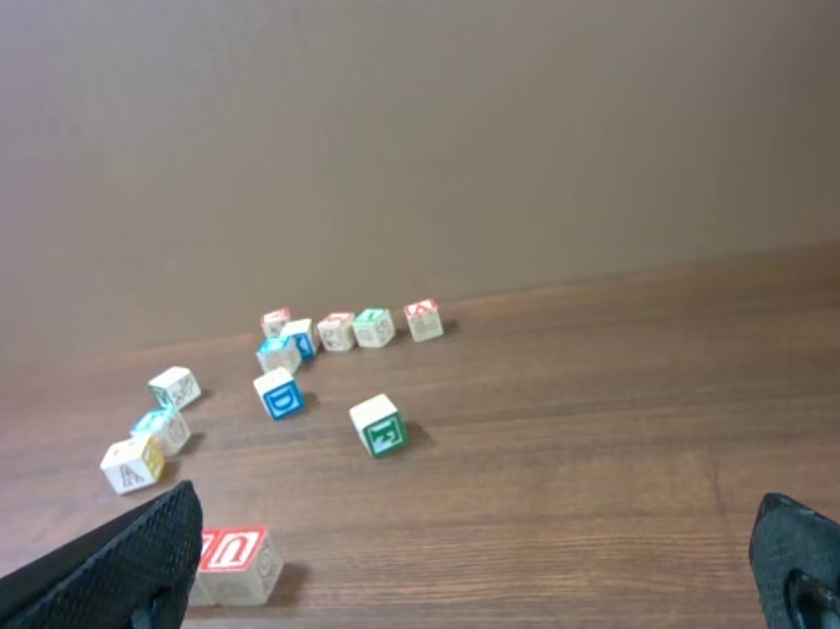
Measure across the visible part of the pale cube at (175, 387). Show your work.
Real span ~ 3.9 cm
Opposite edges: (157, 400), (193, 376)
Span in the image = sqrt((193 - 157)**2 + (400 - 376)**2) = 43 px
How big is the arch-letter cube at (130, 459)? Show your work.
Real span ~ 3.9 cm
Opposite edges: (124, 440), (140, 487)
Span in the image = sqrt((140 - 124)**2 + (487 - 440)**2) = 50 px
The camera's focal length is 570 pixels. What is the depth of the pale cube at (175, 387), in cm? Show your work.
Distance = focal length * real span / span in the image = 570 * 3.9 / 43 = 51.7 cm
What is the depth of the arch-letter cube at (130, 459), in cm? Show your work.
Distance = focal length * real span / span in the image = 570 * 3.9 / 50 = 44.5 cm
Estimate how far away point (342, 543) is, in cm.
35.1
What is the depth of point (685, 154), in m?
0.56
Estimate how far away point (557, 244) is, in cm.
61.1
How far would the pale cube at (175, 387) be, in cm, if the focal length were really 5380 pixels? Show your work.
Distance = focal length * real span / span in the image = 5380 * 3.9 / 43 = 488.0 cm
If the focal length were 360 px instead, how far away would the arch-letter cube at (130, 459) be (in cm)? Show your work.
Distance = focal length * real span / span in the image = 360 * 3.9 / 50 = 28.1 cm
